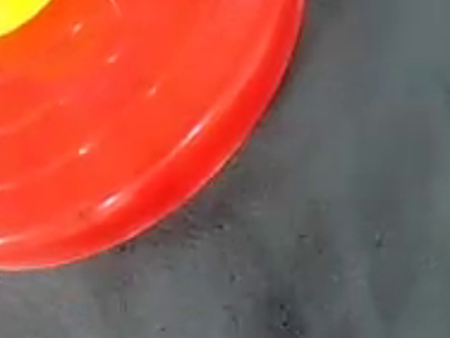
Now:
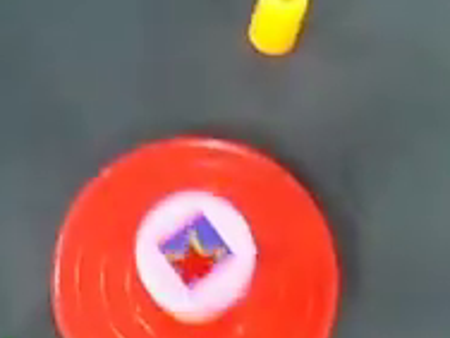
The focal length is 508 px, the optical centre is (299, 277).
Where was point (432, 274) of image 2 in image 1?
out of view
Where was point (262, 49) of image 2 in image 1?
out of view
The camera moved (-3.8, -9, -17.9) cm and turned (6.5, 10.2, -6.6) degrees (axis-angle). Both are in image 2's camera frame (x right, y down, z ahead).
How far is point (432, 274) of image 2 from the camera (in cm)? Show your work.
Match in image 1: out of view, so can't triangulate
Estimated depth ~ 33.2 cm
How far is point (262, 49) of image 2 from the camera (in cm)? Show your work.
Match in image 1: out of view, so can't triangulate
Estimated depth ~ 31.9 cm
